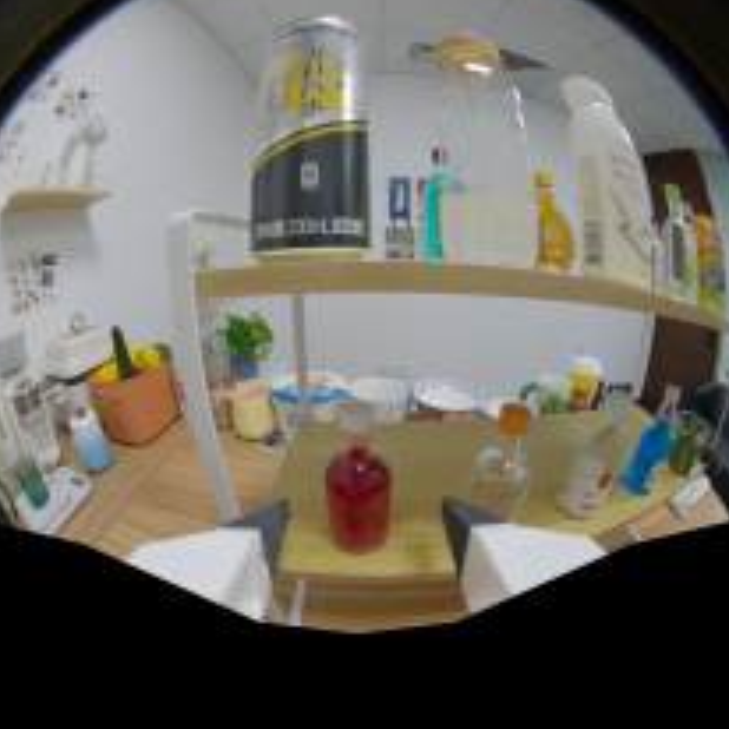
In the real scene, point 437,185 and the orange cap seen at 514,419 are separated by 0.158 metres, point to point.
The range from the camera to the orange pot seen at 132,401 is 0.466 metres.
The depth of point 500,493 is 0.147 metres.
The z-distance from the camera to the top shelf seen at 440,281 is 0.101 metres.
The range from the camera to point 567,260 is 0.217 metres.
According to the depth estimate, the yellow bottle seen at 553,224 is 0.208 metres from the camera.
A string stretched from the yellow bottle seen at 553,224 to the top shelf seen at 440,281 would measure 0.196 metres.
